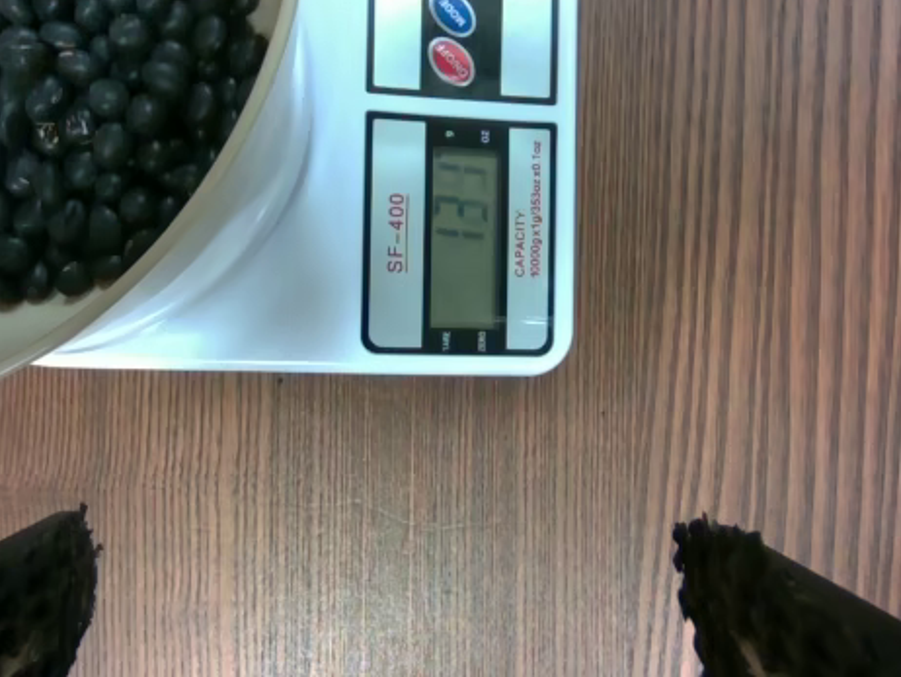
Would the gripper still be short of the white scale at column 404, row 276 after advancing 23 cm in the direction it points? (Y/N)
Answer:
N.
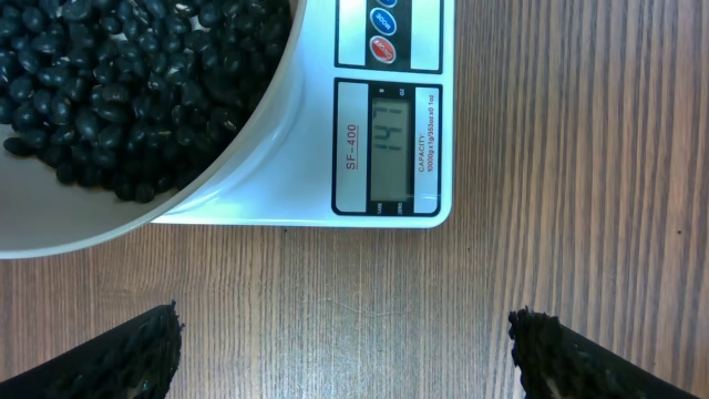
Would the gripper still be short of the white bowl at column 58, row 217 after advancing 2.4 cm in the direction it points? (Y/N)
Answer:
Y.
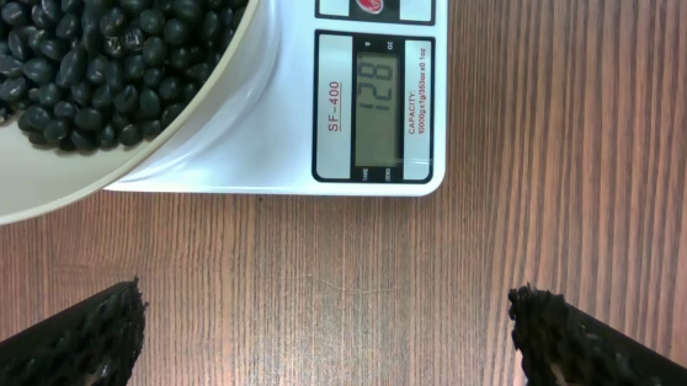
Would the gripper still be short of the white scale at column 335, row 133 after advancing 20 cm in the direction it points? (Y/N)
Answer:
N.
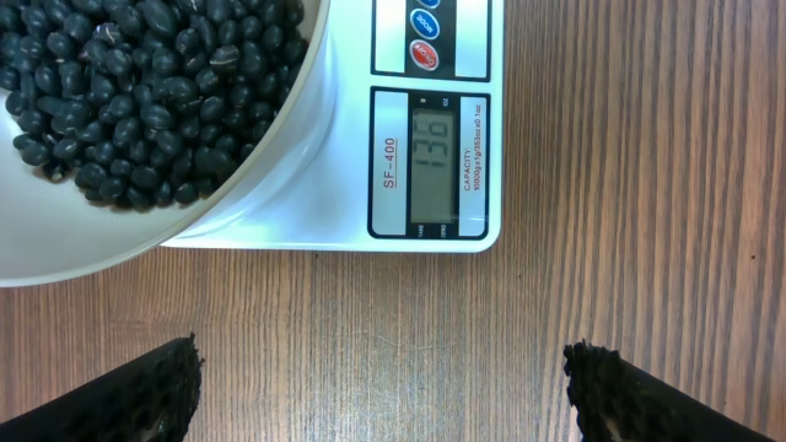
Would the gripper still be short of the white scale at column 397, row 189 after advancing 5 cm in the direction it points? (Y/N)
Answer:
Y.
